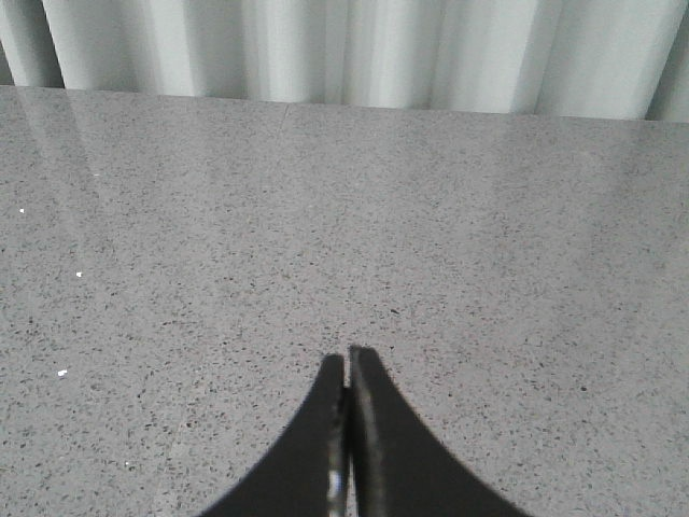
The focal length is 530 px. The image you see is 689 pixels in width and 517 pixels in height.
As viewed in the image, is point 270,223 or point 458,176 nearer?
point 270,223

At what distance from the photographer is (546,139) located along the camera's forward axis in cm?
60.5

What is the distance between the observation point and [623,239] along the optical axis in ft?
1.488

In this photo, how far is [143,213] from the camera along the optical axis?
455 mm

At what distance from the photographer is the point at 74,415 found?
29.7cm

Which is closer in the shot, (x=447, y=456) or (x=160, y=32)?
(x=447, y=456)

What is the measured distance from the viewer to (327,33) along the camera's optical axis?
627 mm

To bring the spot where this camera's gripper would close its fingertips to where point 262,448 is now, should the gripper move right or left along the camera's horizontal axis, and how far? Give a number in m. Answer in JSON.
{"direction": "left", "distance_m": 0.045}

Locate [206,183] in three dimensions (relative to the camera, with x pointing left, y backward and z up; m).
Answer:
(0.126, -0.497, 0.058)

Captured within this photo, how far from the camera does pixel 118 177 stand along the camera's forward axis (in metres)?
0.500

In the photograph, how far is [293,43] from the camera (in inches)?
24.41

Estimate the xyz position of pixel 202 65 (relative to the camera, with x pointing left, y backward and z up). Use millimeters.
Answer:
(165, -636, 215)

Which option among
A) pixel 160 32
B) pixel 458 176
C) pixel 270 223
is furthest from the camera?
pixel 160 32

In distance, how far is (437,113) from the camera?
650 mm

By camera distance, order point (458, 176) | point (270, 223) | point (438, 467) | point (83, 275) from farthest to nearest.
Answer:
point (458, 176), point (270, 223), point (83, 275), point (438, 467)

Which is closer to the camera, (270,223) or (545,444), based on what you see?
(545,444)

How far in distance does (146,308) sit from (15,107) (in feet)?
1.300

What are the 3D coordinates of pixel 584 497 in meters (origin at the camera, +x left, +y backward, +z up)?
(-0.123, -0.272, -0.128)

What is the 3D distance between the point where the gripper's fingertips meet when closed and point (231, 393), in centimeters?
21.4

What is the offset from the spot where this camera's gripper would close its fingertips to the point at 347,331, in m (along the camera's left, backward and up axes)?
(-0.001, -0.239, -0.025)

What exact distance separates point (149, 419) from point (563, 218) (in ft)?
1.227

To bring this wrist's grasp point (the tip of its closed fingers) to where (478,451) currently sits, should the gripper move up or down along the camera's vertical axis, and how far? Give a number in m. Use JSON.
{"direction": "down", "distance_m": 0.080}

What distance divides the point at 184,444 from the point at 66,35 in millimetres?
542

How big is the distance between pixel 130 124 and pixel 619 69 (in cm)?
56.5

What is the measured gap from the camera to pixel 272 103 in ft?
2.142

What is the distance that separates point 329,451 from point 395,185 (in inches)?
17.55

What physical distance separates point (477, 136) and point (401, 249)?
0.239m
